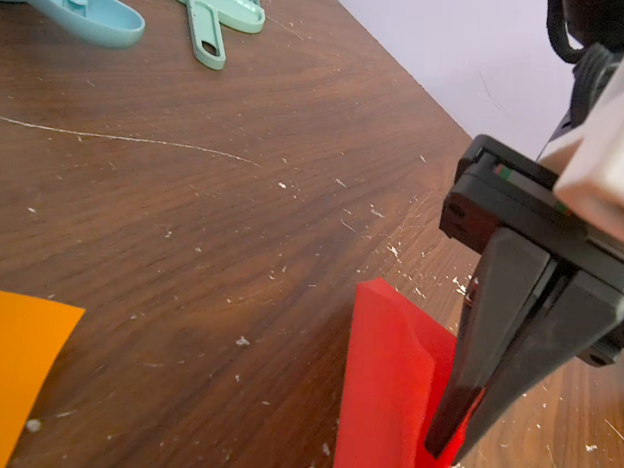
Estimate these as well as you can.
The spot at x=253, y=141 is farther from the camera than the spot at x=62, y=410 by 150 mm.
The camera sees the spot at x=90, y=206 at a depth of 193 mm.
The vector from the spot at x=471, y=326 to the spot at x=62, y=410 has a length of 138 mm.
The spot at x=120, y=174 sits 213 mm from the camera.
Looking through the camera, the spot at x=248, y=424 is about 153 mm away.
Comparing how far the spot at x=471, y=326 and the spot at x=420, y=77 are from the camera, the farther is the spot at x=420, y=77.
